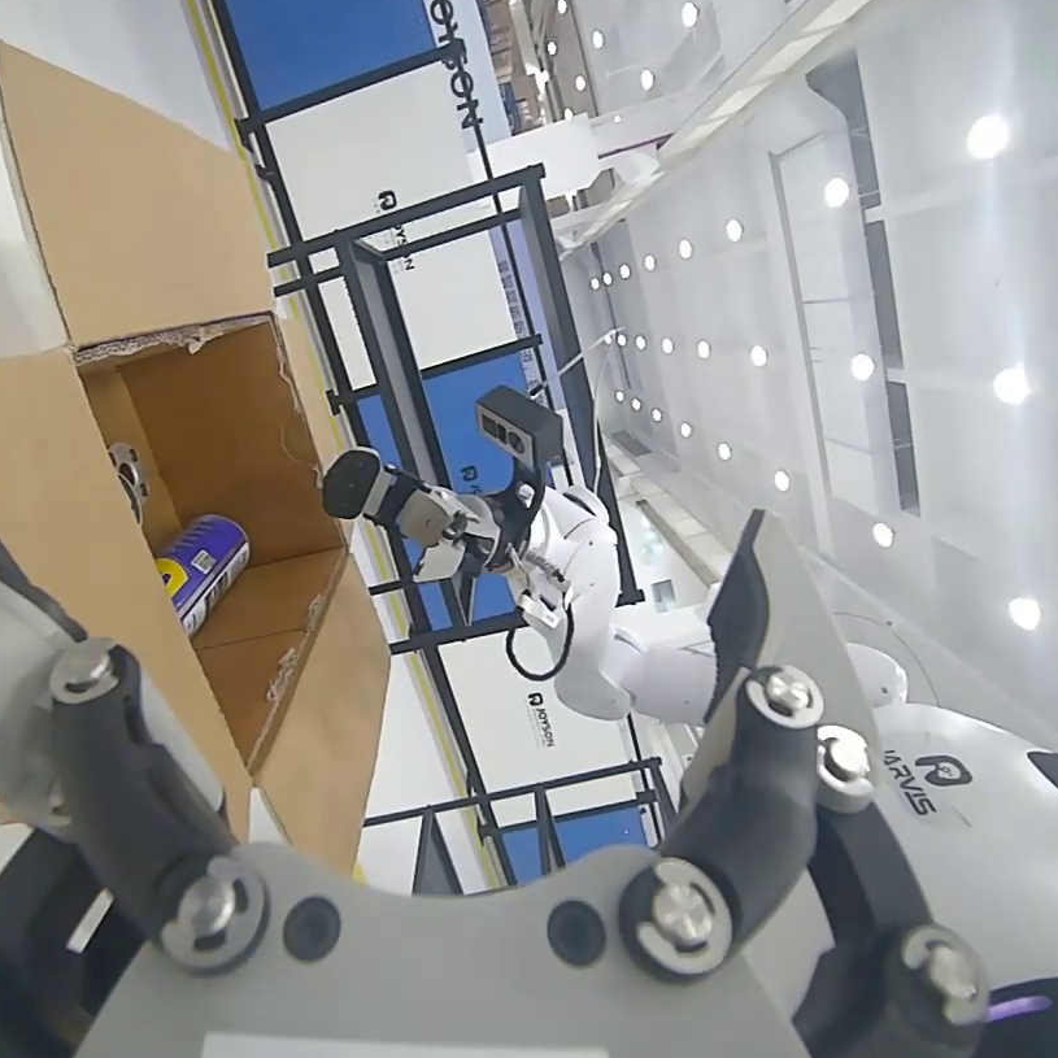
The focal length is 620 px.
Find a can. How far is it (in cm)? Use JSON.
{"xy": [204, 566], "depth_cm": 51.0}
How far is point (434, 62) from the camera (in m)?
2.906
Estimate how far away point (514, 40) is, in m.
5.269
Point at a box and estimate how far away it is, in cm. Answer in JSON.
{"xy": [42, 445], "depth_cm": 22.5}
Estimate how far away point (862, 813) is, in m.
0.075
